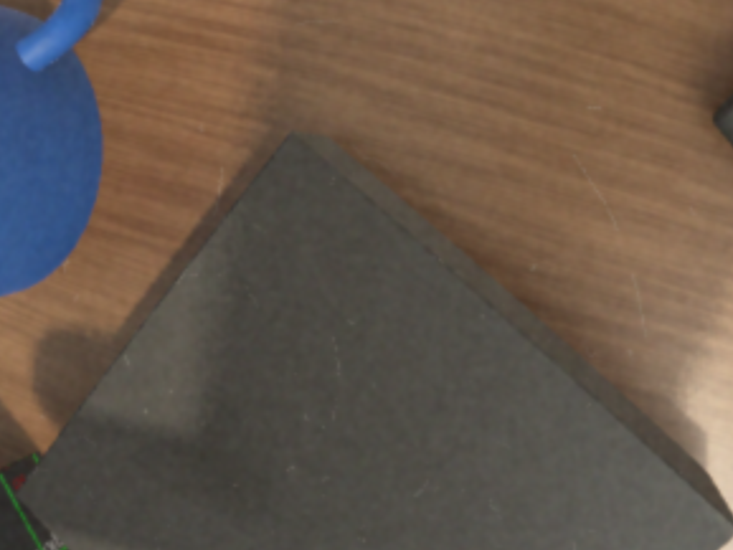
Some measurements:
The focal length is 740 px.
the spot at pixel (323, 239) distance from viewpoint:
15.3 centimeters
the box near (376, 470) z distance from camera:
15.8 centimeters
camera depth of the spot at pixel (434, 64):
17.7 centimeters
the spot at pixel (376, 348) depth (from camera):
15.4 centimeters
